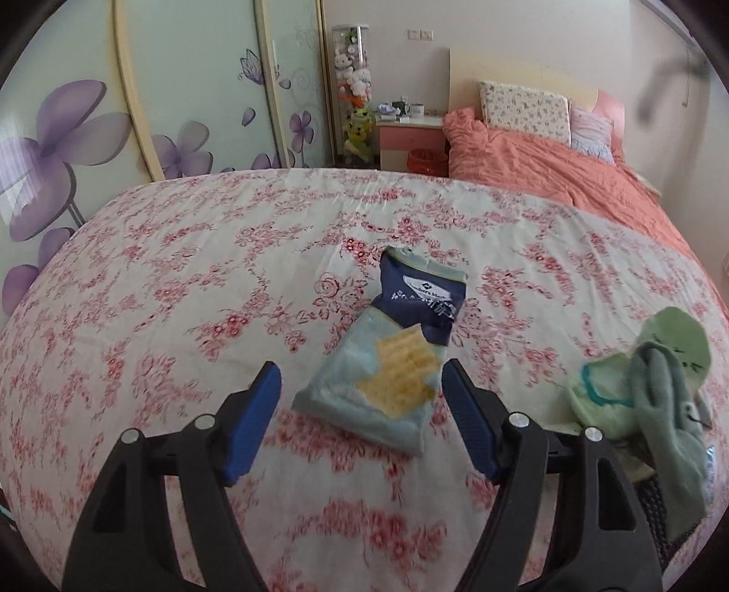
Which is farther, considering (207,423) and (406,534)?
(406,534)

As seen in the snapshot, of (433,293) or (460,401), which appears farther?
(433,293)

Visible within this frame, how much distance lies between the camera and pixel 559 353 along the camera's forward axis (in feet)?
0.473

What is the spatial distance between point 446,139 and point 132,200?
5.297 feet

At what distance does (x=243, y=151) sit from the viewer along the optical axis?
1.055m

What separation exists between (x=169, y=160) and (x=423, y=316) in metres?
0.954

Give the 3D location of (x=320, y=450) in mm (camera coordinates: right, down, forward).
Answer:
(-20, 73, 119)

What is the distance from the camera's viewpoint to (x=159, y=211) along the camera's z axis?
31.3 centimetres

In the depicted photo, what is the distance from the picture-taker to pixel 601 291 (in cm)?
17.5

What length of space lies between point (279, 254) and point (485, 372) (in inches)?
6.83

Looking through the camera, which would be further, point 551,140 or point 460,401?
point 551,140

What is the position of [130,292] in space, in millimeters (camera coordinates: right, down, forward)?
(-225, -4, 203)

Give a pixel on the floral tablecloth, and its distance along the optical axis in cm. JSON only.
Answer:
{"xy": [182, 283], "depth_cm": 20.4}

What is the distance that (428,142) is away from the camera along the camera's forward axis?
156.7cm

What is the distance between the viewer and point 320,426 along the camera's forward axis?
5.03 inches

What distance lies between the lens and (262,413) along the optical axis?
90mm

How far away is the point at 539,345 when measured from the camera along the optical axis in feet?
0.492

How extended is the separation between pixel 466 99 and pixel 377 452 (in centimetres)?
212.4
